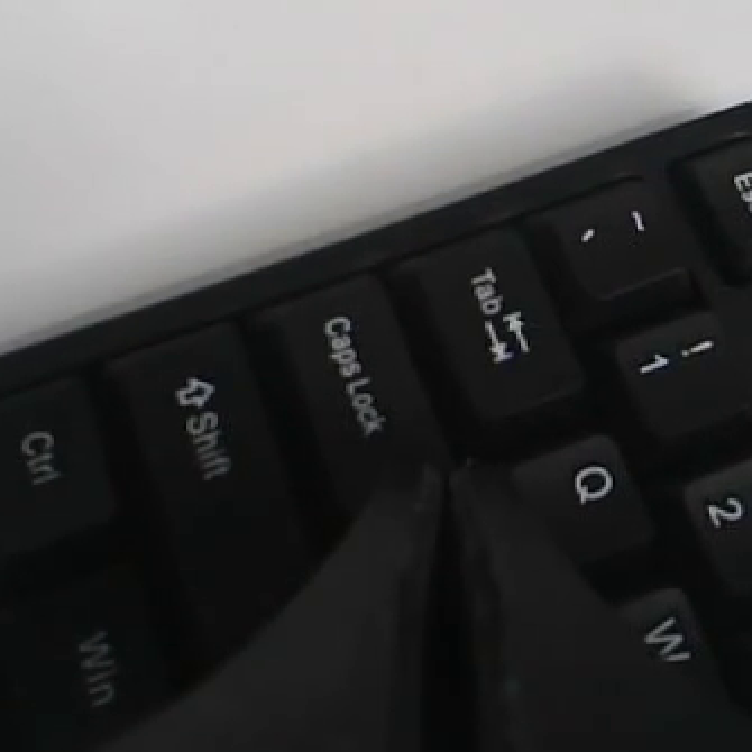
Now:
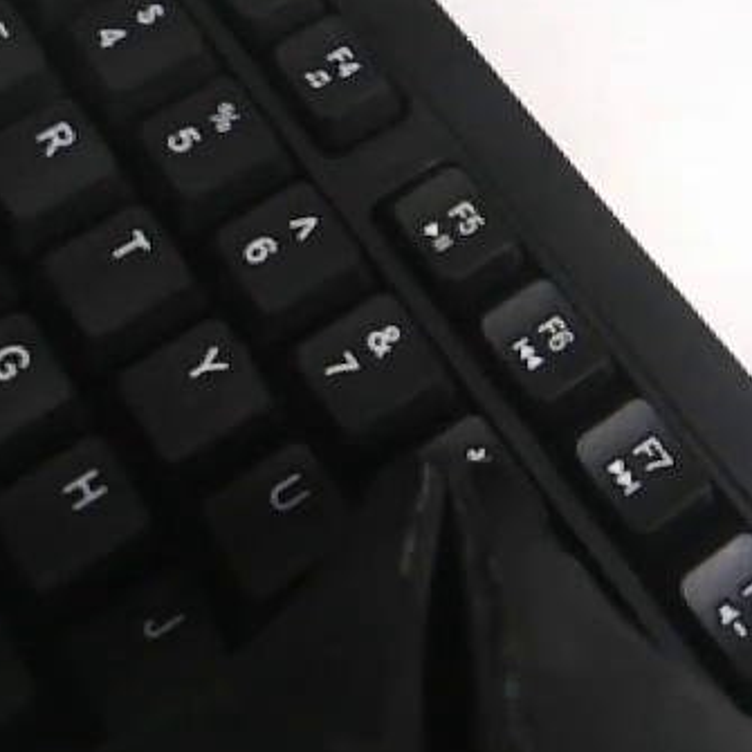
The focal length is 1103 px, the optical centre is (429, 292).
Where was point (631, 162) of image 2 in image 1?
out of view
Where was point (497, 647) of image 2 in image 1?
on the gripper
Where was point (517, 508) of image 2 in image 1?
on the gripper
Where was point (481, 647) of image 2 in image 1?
on the gripper
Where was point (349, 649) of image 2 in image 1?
on the gripper
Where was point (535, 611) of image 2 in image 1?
on the gripper
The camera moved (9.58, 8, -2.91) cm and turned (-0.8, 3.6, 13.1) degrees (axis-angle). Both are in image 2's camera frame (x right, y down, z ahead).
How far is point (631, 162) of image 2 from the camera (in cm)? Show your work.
Match in image 1: out of view, so can't triangulate
Depth ≈ 16.8 cm
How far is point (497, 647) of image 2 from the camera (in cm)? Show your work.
Match in image 1: it moves with the camera, so can't triangulate
Depth ≈ 7.8 cm
